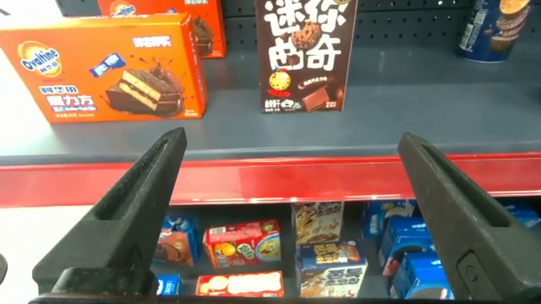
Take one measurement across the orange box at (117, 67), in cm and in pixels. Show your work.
True span ≈ 18.3 cm
Edges: (16, 71), (200, 65)
Span in pixels = sqrt((200 - 16)^2 + (71 - 65)^2) = 184 px
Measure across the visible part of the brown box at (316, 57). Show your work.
True span ≈ 8.8 cm
Edges: (259, 57), (349, 57)
Span in pixels = 349 - 259 = 90 px
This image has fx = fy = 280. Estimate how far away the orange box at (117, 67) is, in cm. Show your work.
Distance from the camera = focal length * true span / span in pixels = 280 * 18.3 / 184 = 27.8 cm
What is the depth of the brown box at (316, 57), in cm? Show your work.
Distance from the camera = focal length * true span / span in pixels = 280 * 8.8 / 90 = 27.4 cm
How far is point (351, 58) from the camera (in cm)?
43.7
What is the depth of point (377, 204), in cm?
60.0
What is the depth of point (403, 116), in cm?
29.9
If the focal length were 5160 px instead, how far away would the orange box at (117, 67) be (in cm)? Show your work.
Distance from the camera = focal length * true span / span in pixels = 5160 * 18.3 / 184 = 513.2 cm
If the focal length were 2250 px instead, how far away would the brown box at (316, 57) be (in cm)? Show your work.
Distance from the camera = focal length * true span / span in pixels = 2250 * 8.8 / 90 = 220.0 cm
